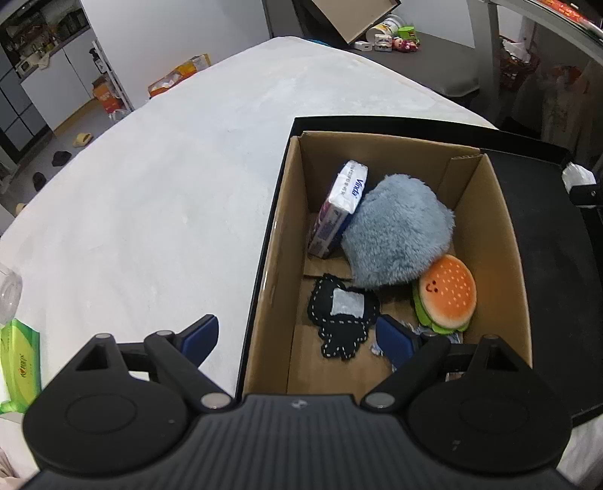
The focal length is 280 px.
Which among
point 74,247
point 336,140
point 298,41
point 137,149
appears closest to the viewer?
point 336,140

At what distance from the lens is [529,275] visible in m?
0.21

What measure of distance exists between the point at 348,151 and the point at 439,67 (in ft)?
1.71

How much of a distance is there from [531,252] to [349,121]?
0.25 metres

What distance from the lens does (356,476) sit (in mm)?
37

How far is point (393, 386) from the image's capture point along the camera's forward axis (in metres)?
0.06

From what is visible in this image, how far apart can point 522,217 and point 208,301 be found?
0.34m

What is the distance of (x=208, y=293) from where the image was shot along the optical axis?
0.819 feet

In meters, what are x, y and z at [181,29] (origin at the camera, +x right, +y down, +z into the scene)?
(-0.577, -1.104, 0.978)

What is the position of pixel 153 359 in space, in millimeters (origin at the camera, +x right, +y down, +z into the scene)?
(-47, 35, 77)

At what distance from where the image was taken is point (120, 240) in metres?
0.30

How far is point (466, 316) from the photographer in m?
0.17

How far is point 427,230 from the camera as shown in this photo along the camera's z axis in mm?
166

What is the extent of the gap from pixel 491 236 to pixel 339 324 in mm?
127

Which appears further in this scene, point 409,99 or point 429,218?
point 409,99

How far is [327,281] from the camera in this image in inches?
8.83

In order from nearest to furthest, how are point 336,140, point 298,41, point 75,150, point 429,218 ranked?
point 429,218, point 336,140, point 298,41, point 75,150

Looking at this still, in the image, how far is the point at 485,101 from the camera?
46.5cm

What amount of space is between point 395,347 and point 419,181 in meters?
0.13

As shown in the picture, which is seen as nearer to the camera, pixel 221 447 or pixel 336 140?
pixel 221 447

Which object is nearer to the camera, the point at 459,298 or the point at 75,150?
the point at 459,298

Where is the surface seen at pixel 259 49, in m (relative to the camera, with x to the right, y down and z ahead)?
(-0.090, -0.473, 0.529)

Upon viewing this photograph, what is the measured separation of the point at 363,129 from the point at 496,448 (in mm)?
334
